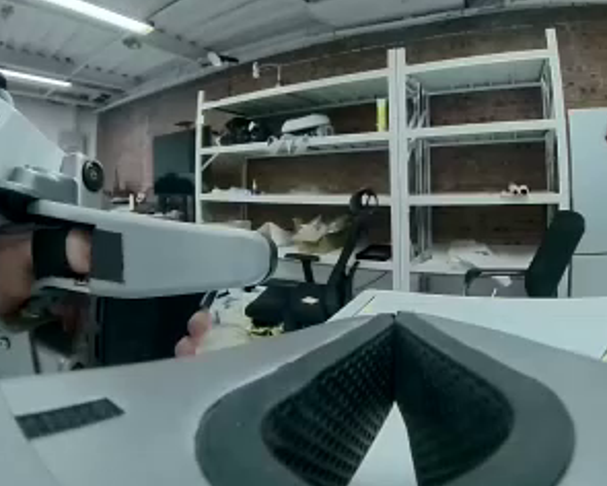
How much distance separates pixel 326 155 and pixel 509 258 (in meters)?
1.88

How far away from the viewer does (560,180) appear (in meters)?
1.28

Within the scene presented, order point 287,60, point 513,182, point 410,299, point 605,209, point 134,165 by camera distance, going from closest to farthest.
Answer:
point 410,299 < point 605,209 < point 513,182 < point 287,60 < point 134,165

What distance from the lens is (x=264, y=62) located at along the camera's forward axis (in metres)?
3.21

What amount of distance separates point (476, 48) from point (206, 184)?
3117mm

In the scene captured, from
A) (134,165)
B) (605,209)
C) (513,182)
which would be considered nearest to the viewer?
(605,209)

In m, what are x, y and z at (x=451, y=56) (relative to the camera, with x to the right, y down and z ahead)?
(1.176, -1.519, 2.037)

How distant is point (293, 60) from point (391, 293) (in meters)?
2.91

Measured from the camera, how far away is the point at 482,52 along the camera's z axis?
188.1 cm

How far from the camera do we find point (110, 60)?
411.8 centimetres

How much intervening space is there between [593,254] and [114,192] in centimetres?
657.1

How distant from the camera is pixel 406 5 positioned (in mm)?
1924

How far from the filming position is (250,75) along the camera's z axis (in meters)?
3.35

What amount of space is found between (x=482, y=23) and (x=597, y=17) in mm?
993

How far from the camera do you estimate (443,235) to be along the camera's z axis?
2.37 metres

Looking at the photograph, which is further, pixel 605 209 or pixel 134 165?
pixel 134 165

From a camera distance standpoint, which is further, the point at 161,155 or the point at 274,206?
the point at 161,155

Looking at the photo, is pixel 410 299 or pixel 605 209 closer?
pixel 410 299

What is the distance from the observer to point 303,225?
8.027 ft

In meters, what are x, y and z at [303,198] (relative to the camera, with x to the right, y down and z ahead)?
(-0.006, -0.332, 2.397)

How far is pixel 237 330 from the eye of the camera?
8.117ft

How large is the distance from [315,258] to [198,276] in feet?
6.97

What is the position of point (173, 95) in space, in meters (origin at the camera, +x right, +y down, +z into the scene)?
(-2.015, -2.038, 4.302)
